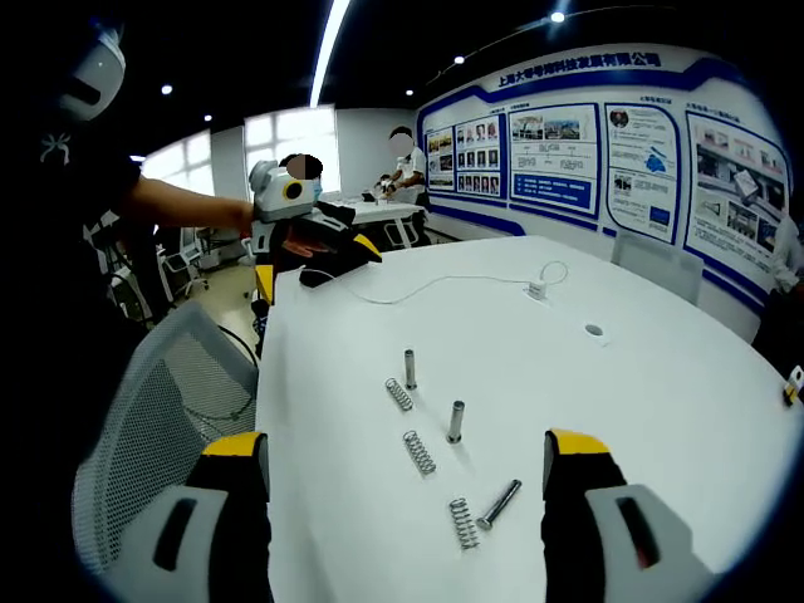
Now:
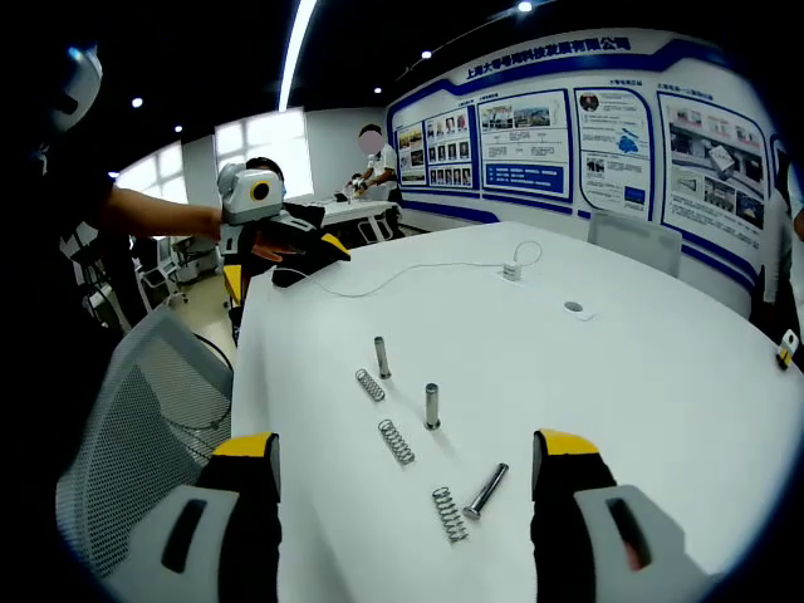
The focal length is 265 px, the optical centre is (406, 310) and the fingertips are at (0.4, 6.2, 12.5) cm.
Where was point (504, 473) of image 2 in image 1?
[517, 489]
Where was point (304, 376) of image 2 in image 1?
[331, 380]
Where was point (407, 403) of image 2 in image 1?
[432, 416]
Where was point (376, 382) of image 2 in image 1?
[405, 392]
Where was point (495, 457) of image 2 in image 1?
[510, 473]
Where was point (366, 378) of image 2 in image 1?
[395, 388]
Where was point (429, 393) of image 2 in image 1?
[455, 410]
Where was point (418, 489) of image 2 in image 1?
[437, 499]
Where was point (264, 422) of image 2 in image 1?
[284, 422]
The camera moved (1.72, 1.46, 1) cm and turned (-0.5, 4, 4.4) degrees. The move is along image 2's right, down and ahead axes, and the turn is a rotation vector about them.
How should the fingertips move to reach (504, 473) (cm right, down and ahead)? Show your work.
Match in image 1: (517, 489)
Lens distortion: too large to triangulate
Depth by eye ≈ 19.2 cm
Right of the camera ≈ 8.7 cm
Down from the camera ≈ 14.6 cm
Offset = (right, down, depth) - fingertips = (8.7, 14.6, 19.2) - (0.4, 6.2, 12.5) = (8.3, 8.4, 6.7) cm
Between the fingers? no
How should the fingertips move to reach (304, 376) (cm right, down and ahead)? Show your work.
Match in image 1: (331, 380)
Lens distortion: too large to triangulate
Depth by eye ≈ 34.2 cm
Right of the camera ≈ -14.2 cm
Down from the camera ≈ 9.2 cm
Offset = (right, down, depth) - fingertips = (-14.2, 9.2, 34.2) - (0.4, 6.2, 12.5) = (-14.6, 3.0, 21.7) cm
Between the fingers? no
